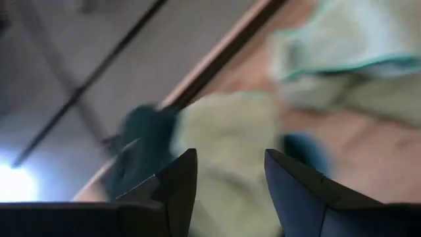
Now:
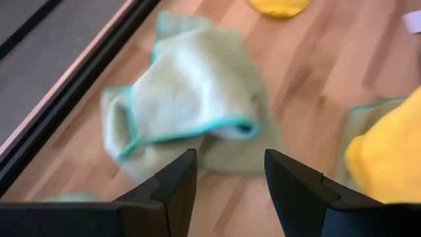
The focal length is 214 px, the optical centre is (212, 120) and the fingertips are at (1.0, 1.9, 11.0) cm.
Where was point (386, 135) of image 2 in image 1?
out of view
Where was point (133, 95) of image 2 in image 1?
[304, 35]
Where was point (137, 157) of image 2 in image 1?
[295, 82]
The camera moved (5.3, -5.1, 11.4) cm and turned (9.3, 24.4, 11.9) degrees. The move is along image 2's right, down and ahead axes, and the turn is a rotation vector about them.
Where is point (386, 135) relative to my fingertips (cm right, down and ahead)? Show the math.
In image 1: out of view, so can't triangulate
Depth ≈ 21.5 cm
Right of the camera ≈ 17.7 cm
Down from the camera ≈ 1.6 cm
Offset = (right, down, depth) - fingertips = (17.7, 1.6, 21.5) - (1.0, 1.9, 11.0) = (16.7, -0.3, 10.5) cm
If I closed now, would that point be between the fingertips? no
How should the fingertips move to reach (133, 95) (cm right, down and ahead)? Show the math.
In image 1: (304, 35)
Lens distortion: small
With the camera's turn undone = (304, 35) rotated by (-9.3, -24.4, -11.9) degrees = (193, 71)
Parallax in x = 193 - 133 = 60 px
Pixels from centre = 193 - 212 = -19 px
Depth = (focal length * move right - pixels from centre * move ahead) / parallax = (214 * 5.3 - (-19) * 11.4) / 60 = (1134.2 - (-216.6)) / 60 = 1350.8 / 60 = 22.5 cm
Right of the camera = (x - centre x) * depth / focal length = (133 - 212) * 22.5 / 214 = -8.3 cm
Down from the camera = (y - centre y) * depth / focal length = (95 - 120) * 22.5 / 214 = -2.6 cm
Offset = (right, down, depth) - fingertips = (-8.3, -2.6, 22.5) - (1.0, 1.9, 11.0) = (-9.3, -4.5, 11.5) cm
If I closed now, would that point be between the fingertips? no
